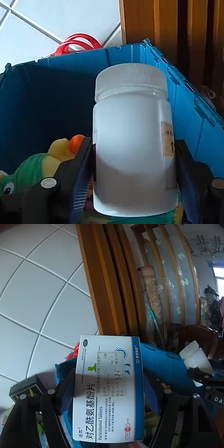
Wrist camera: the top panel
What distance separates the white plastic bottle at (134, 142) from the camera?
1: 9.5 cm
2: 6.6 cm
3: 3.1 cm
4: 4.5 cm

1

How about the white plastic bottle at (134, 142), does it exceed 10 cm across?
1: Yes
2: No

2

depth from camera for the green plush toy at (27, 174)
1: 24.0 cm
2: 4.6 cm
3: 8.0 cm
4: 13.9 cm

1

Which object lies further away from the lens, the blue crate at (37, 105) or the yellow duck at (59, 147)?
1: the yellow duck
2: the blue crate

2

